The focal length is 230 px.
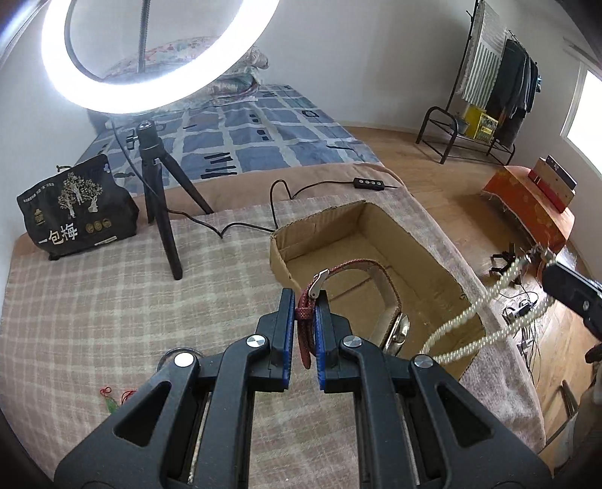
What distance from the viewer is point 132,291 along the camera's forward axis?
25.0cm

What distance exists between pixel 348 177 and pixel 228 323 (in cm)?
38.0

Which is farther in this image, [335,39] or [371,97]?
[371,97]

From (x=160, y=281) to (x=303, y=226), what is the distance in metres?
0.210

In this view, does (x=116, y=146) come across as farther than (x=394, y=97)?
No

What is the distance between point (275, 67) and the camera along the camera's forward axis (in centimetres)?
113.9

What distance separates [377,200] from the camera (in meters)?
0.440

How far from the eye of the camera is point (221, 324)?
24.7cm

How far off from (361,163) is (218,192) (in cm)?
35.3

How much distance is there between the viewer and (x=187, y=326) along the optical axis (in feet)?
0.780

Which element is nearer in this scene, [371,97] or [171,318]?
[171,318]

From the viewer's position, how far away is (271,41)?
100.0cm

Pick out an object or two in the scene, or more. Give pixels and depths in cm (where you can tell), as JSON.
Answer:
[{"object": "checked cloth", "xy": [112, 301], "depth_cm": 23.2}, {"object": "pearl necklace", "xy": [481, 305]}, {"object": "open cardboard box", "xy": [414, 269], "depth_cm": 29.7}, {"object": "wristwatch", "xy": [376, 271], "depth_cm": 11.9}]

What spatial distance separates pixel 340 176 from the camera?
481mm

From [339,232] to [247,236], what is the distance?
0.454 ft

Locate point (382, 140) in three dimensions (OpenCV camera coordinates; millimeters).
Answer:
(587, -710, 1524)

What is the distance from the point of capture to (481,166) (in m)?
1.712

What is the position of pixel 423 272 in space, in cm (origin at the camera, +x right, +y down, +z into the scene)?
(16.7, 4.7, 28.6)
